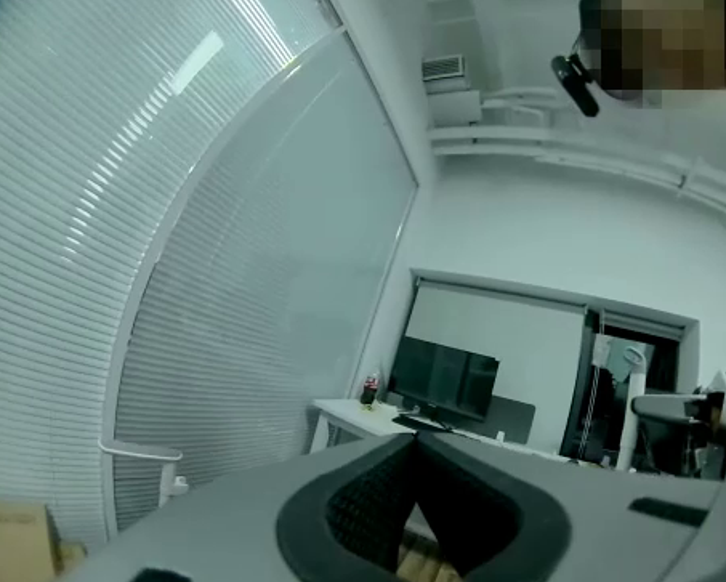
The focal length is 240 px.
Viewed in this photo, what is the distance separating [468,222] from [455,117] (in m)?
0.876

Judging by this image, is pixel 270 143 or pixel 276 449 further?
pixel 276 449

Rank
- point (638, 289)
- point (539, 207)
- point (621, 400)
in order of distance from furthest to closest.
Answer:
point (539, 207) → point (638, 289) → point (621, 400)

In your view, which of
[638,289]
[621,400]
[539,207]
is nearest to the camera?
[621,400]

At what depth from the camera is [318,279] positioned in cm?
110.4

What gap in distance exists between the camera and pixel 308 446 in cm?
112.3

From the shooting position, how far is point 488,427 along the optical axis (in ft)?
3.524

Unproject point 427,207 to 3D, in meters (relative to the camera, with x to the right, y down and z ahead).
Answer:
(0.500, -0.691, 1.894)

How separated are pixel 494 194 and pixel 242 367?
2.004 metres

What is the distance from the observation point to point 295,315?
102.0 cm

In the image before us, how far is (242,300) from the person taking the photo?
822 millimetres

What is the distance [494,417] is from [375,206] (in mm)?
1375

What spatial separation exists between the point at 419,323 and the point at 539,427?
110.2cm

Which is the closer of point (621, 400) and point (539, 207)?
point (621, 400)

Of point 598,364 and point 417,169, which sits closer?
point 598,364

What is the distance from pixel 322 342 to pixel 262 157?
32.08 inches

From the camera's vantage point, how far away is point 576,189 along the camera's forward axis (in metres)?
1.377

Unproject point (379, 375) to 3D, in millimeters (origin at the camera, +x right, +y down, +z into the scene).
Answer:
(100, 594, 1627)

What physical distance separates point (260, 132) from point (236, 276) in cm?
48.9

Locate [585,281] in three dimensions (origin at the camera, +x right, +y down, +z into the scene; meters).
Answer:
(1.383, -0.106, 1.132)

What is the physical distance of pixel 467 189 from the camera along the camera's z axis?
1844 millimetres

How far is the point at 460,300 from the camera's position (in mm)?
1653

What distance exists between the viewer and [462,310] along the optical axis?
1.620m
